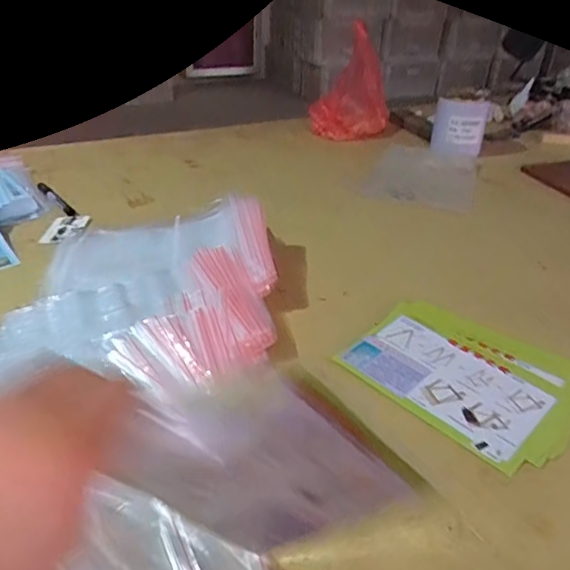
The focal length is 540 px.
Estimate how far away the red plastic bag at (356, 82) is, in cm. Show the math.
Opposite edges: (366, 27), (312, 131)
Real size ≈ 26.6 cm
Size in the image = sqrt((366 - 312)^2 + (131 - 27)^2) = 117 px
Distance from the camera = focal length * real size / size in the image = 540 * 26.6 / 117 = 122.8 cm
